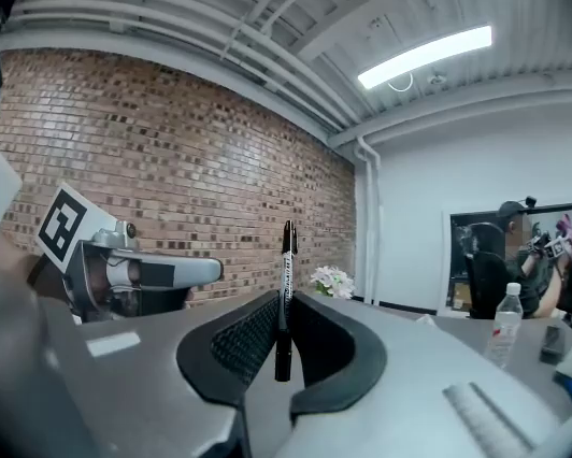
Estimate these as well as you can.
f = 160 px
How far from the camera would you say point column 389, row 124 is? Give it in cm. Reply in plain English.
The range from the camera to point column 389, row 124 is 150.9cm.
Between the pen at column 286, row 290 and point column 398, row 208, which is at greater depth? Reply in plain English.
Given the pen at column 286, row 290 and point column 398, row 208, the farther one from the lens is point column 398, row 208.
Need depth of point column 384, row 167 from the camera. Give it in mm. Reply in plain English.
The depth of point column 384, row 167 is 2133mm.
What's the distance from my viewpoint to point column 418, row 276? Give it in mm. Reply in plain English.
In this image, the depth of point column 418, row 276 is roughly 1763mm.
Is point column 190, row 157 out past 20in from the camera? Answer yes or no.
Yes.
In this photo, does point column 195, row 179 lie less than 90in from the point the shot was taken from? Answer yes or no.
Yes.
